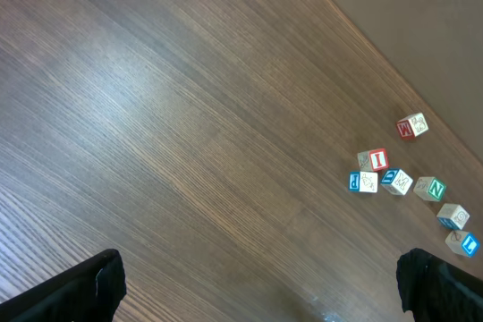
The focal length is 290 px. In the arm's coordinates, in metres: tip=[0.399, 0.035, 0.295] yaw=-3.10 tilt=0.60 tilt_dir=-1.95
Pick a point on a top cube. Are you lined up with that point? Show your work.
Top cube: pixel (411, 125)
Where the gripper would land, going straight down: (204, 205)
Gap right in the picture ≈ 0.317 m
Gap up in the picture ≈ 0.126 m
Picture right, in the arm's axes = (cos(yaw), sin(yaw)) = (cos(-3.10), sin(-3.10)) = (-0.999, -0.042)
Picture up, in the arm's axes = (-sin(yaw), cos(yaw)) = (0.042, -0.999)
Move = gap right * picture right + gap up * picture up = 0.317 * (-0.999, -0.042) + 0.126 * (0.042, -0.999) = (-0.311, -0.139) m
New position = tip + move = (0.399, 0.035) + (-0.311, -0.139) = (0.088, -0.104) m
Length of the move = sqrt((-0.311)^2 + (-0.139)^2) = 0.341 m
Lined up (within 0.02 m)? 0.341 >= 0.02, so no
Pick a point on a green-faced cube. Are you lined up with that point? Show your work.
Green-faced cube: pixel (429, 189)
Where the gripper would land, going straight down: (204, 205)
Gap right in the picture ≈ 0.348 m
Gap up in the picture ≈ 0.026 m
Picture right, in the arm's axes = (cos(yaw), sin(yaw)) = (cos(-3.10), sin(-3.10)) = (-0.999, -0.042)
Picture up, in the arm's axes = (-sin(yaw), cos(yaw)) = (0.042, -0.999)
Move = gap right * picture right + gap up * picture up = 0.348 * (-0.999, -0.042) + 0.026 * (0.042, -0.999) = (-0.347, -0.041) m
New position = tip + move = (0.399, 0.035) + (-0.347, -0.041) = (0.052, -0.006) m
Length of the move = sqrt((-0.347)^2 + (-0.041)^2) = 0.349 m
Lined up (within 0.02 m)? 0.349 >= 0.02, so no
